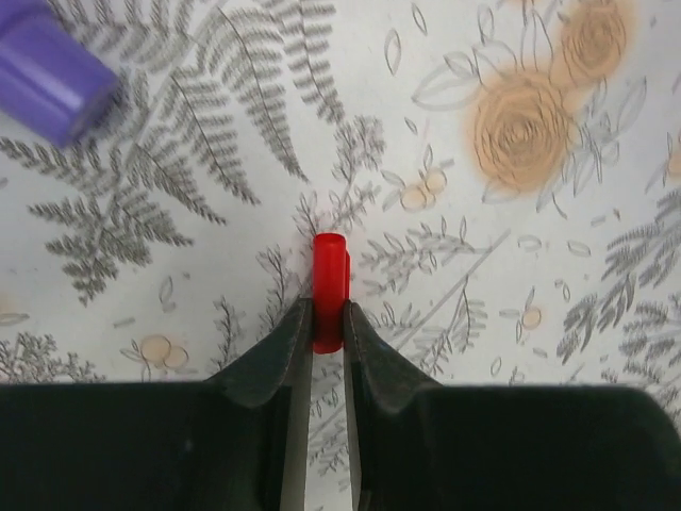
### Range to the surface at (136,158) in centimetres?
About 12.7 centimetres.

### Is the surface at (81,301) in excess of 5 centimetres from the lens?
Yes.

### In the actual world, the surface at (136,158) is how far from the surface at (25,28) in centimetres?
About 4.1 centimetres.

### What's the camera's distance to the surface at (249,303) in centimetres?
About 14.7 centimetres.

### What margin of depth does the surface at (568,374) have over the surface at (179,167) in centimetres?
About 5.8 centimetres.

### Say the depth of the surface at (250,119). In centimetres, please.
About 13.2 centimetres.

